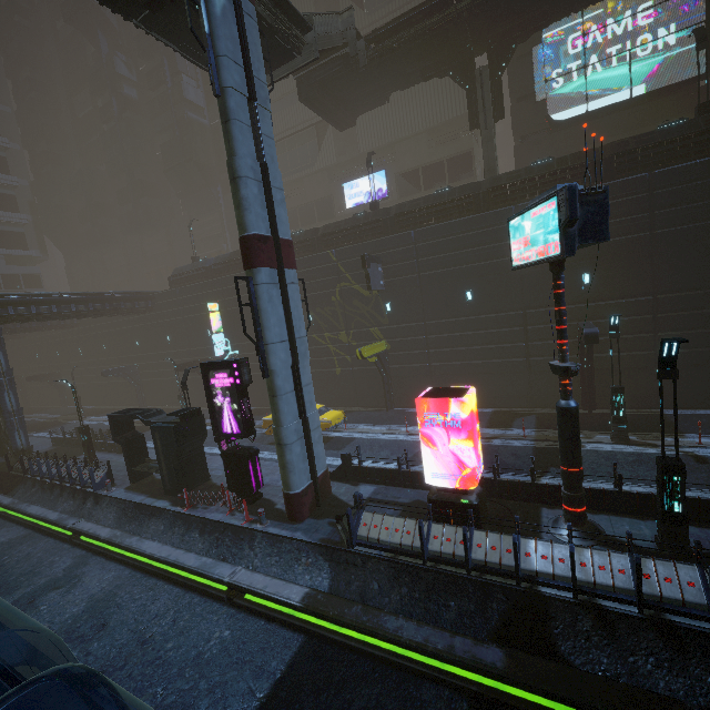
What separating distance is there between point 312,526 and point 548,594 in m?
7.38

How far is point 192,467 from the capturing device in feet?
55.6

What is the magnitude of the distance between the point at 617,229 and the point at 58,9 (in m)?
88.5

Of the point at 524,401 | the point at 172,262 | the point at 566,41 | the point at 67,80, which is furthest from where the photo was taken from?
the point at 67,80

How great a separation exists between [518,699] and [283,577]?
23.3 feet

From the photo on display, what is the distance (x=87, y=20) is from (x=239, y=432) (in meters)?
70.4

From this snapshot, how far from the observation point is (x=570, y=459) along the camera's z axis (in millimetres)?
9992

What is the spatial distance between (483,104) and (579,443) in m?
21.8

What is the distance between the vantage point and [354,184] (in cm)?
3994

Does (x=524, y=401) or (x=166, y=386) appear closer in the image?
(x=524, y=401)

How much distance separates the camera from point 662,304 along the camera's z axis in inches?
701

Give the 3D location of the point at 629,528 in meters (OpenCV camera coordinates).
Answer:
(7.93, 5.01, 10.25)

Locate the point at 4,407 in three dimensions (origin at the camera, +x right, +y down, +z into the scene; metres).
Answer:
(-25.42, 3.83, 25.78)

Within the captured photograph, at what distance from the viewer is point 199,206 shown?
166 feet

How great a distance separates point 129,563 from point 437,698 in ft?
39.3

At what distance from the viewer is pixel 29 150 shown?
63531mm

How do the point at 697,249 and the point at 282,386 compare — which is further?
the point at 697,249

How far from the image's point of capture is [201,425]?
16969mm

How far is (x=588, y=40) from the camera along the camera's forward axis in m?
25.3

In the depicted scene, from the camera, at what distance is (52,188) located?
6272 centimetres

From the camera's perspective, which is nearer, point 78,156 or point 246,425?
point 246,425

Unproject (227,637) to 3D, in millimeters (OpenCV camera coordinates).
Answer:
(-3508, 7798, 9805)

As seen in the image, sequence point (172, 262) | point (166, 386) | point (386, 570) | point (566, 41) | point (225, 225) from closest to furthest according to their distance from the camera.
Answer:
point (386, 570), point (566, 41), point (166, 386), point (225, 225), point (172, 262)
